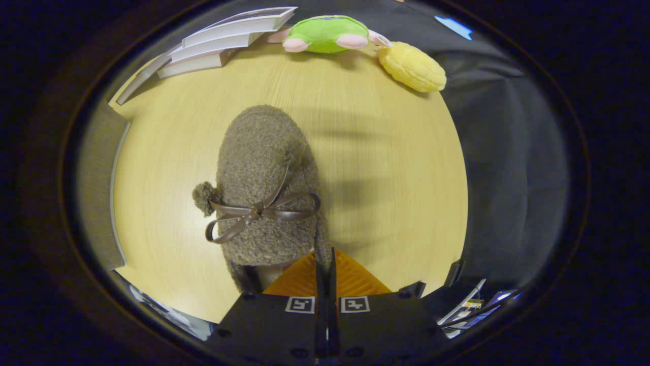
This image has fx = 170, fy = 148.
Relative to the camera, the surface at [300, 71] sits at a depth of 0.198 metres.
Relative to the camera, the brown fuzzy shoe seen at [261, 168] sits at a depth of 0.106 metres.
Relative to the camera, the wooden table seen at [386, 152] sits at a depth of 0.226 metres.
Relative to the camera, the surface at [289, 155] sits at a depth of 0.119 metres.
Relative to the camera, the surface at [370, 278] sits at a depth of 0.092 metres.
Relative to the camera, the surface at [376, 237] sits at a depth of 0.202 metres.
